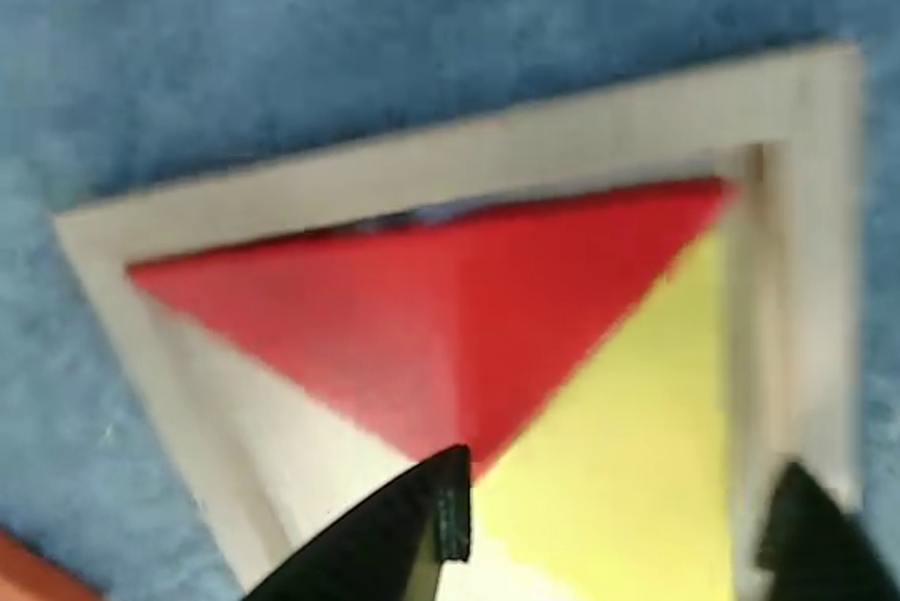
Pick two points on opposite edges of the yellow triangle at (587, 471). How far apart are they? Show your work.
True size ~ 4.2 cm
Endpoints: (487, 476), (725, 465)
Size in pixels = sqrt((725 - 487)**2 + (476 - 465)**2) = 238 px
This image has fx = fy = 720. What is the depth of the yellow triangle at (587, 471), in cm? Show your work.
Depth = focal length * true size / size in pixels = 720 * 4.2 / 238 = 12.7 cm
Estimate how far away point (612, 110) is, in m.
0.098
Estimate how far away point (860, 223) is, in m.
0.109
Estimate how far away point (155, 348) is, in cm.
12.5
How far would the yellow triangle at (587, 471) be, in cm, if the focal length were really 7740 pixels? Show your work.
Depth = focal length * true size / size in pixels = 7740 * 4.2 / 238 = 136.6 cm
